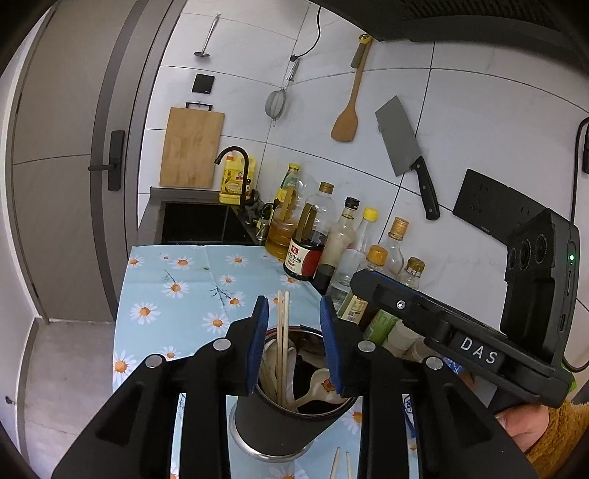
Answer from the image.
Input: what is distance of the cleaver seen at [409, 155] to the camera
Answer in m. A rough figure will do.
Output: Depth: 0.40 m.
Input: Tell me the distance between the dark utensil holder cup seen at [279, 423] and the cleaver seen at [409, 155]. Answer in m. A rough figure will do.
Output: Straight line: 0.48 m.
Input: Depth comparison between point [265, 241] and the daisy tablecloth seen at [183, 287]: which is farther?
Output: Probably point [265, 241].
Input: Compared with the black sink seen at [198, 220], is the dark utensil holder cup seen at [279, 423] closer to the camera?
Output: Yes.
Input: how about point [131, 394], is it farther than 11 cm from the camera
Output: No.
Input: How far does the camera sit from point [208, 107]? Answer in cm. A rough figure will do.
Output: Point [208, 107] sits about 82 cm away.
